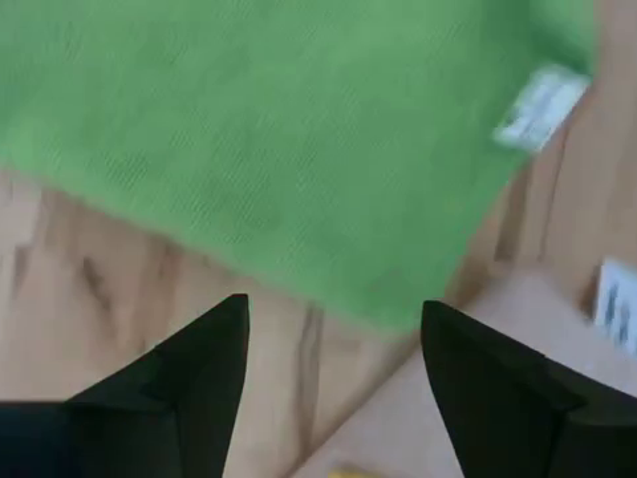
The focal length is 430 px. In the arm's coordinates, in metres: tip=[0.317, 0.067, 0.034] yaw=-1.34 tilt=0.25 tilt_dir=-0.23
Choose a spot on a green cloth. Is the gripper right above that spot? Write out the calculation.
Green cloth: pixel (267, 125)
Where the gripper would land: (311, 274)
Gap right in the image ≈ -0.016 m
Gap up in the image ≈ 0.051 m
Image right, in the arm's axes = (cos(yaw), sin(yaw)) = (cos(-1.34), sin(-1.34)) = (0.229, -0.973)
Image up, in the arm's axes = (-sin(yaw), cos(yaw)) = (0.973, 0.229)
Move = gap right × image right + gap up × image up = -0.016 × (0.229, -0.973) + 0.051 × (0.973, 0.229) = (0.046, 0.027) m
New position = tip + move = (0.317, 0.067) + (0.046, 0.027) = (0.363, 0.094) m
Length of the move = √(0.046² + 0.027²) = 0.053 m
Lined up (within 0.02 m)? 0.053 ≥ 0.02, so no
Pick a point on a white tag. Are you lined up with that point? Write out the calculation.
White tag: pixel (631, 294)
Where the gripper would land: (311, 274)
Gap right in the image ≈ 0.130 m
Gap up in the image ≈ -0.011 m
Image right, in the arm's axes = (cos(yaw), sin(yaw)) = (cos(-1.34), sin(-1.34)) = (0.229, -0.973)
Image up, in the arm's axes = (-sin(yaw), cos(yaw)) = (0.973, 0.229)
Move = gap right × image right + gap up × image up = 0.130 × (0.229, -0.973) + (-0.011) × (0.973, 0.229) = (0.019, -0.129) m
New position = tip + move = (0.317, 0.067) + (0.019, -0.129) = (0.336, -0.062) m
Length of the move = √(0.019² + (-0.129)²) = 0.130 m
Lined up (within 0.02 m)? 0.130 ≥ 0.02, so no
